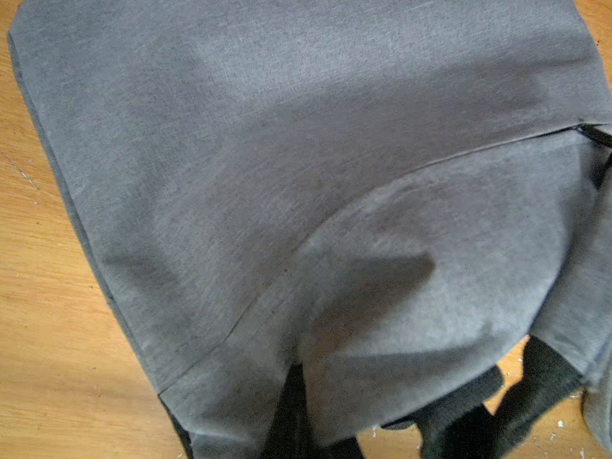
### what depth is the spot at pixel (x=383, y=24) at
5.9 inches.

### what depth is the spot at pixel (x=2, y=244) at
6.6 inches.

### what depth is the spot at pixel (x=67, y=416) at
7.0 inches.

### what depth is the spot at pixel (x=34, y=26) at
5.6 inches.

